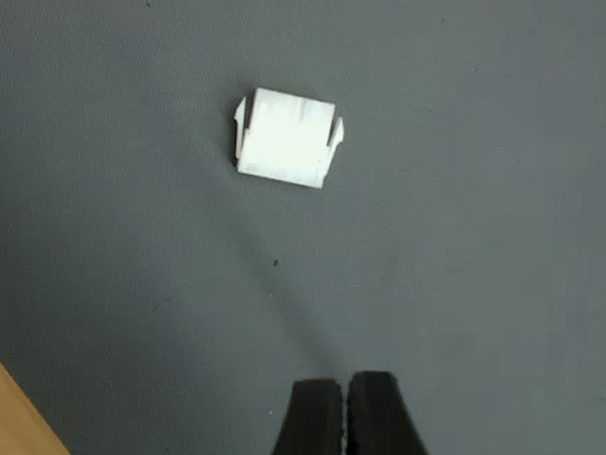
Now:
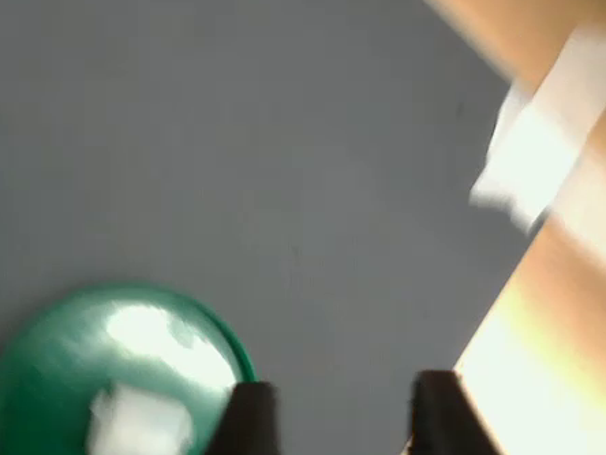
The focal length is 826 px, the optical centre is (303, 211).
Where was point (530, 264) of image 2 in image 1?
out of view
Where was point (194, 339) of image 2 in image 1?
out of view
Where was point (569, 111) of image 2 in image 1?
out of view
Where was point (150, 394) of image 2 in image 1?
out of view
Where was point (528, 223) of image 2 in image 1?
out of view
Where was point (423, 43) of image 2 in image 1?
out of view
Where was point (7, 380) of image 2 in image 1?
out of view
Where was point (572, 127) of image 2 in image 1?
out of view
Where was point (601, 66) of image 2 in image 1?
out of view
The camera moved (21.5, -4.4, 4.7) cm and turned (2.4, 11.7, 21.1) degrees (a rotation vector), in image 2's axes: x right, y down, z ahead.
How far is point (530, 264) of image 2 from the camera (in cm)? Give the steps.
Match in image 1: out of view, so can't triangulate
Estimated depth ≈ 31.5 cm
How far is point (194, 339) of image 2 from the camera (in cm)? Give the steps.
Match in image 1: out of view, so can't triangulate
Estimated depth ≈ 27.2 cm
